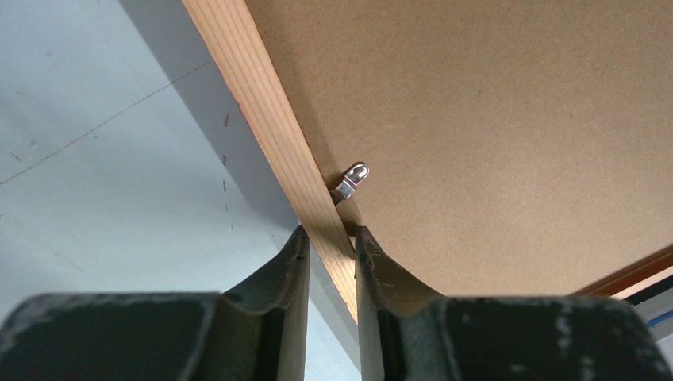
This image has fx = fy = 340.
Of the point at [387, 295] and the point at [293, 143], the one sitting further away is the point at [293, 143].
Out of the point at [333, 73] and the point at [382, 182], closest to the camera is the point at [333, 73].
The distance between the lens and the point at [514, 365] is 30 mm.
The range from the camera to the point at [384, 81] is 123 mm.
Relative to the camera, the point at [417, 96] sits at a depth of 129 mm.
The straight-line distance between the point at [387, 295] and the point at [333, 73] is 76 mm.
